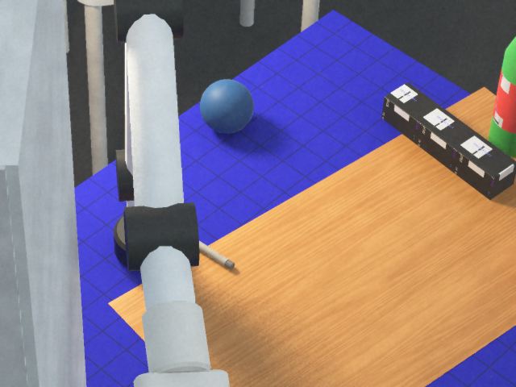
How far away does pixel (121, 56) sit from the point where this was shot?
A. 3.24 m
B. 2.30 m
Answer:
A
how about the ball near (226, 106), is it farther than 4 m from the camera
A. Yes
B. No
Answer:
B
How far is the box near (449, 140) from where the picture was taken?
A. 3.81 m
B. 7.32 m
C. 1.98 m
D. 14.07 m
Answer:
C
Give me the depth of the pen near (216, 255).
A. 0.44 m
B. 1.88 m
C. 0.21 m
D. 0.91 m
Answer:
B
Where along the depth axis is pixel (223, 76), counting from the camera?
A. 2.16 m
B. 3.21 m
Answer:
B
